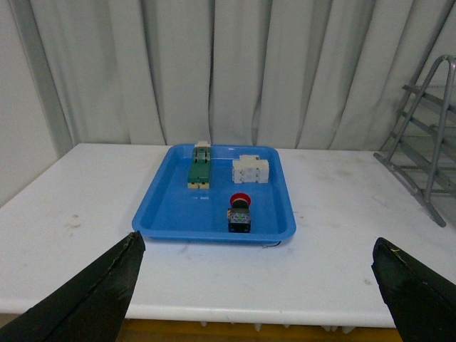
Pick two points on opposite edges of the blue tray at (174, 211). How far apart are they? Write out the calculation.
Physical span ≈ 26.1 cm
Edges: (147, 190), (288, 196)
Apparent span = √((288 − 147)² + (196 − 190)²) = 141 px
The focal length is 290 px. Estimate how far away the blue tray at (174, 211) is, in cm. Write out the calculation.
Distance = focal length × physical span / apparent span = 290 × 26.1 / 141 = 53.7 cm
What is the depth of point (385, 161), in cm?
69.1
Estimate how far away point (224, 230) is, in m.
0.49
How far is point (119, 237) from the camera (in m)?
0.47
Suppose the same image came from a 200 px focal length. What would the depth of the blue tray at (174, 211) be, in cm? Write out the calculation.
Distance = focal length × physical span / apparent span = 200 × 26.1 / 141 = 37.0 cm
